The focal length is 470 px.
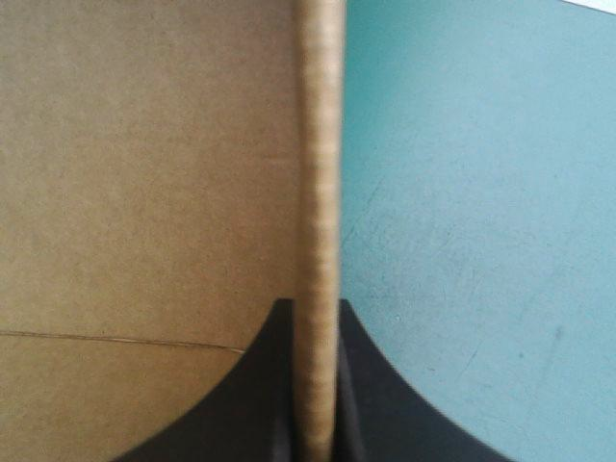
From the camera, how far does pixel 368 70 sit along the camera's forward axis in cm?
51.9

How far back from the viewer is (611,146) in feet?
1.504

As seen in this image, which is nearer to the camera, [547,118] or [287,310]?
[287,310]

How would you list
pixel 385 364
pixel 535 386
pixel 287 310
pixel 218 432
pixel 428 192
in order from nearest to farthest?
pixel 218 432
pixel 385 364
pixel 287 310
pixel 535 386
pixel 428 192

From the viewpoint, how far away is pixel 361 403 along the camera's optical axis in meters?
0.076

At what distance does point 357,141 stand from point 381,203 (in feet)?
0.240

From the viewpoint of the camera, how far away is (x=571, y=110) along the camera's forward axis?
477 millimetres

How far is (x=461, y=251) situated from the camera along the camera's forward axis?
435mm

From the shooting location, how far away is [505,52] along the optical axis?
510 mm

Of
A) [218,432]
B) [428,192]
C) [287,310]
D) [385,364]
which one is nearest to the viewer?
[218,432]

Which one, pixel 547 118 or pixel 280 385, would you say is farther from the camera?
pixel 547 118

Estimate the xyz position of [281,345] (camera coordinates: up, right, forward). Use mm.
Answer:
(-27, -5, 94)

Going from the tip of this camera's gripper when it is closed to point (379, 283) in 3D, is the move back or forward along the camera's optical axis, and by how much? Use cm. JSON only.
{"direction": "forward", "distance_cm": 31.1}

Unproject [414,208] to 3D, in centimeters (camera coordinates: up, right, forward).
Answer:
(0.0, 10.3, 45.7)

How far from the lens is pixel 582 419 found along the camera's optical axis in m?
0.375

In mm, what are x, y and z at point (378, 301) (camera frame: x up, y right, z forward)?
(-84, 65, 427)

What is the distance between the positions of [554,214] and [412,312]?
16.1 centimetres

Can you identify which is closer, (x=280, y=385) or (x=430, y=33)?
(x=280, y=385)

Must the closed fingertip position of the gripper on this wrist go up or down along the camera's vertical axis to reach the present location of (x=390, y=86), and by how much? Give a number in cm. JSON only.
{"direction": "up", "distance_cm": 16.3}

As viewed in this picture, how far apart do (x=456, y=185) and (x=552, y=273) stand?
0.374 feet

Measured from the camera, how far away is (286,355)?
9.0 cm

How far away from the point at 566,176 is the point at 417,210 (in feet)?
0.467

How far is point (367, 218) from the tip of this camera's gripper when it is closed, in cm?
34.2

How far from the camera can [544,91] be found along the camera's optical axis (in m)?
0.488

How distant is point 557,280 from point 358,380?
396 mm

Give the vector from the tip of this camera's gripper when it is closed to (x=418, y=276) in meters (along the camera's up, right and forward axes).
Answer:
(-0.030, 0.100, 0.310)

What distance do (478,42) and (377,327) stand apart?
325mm
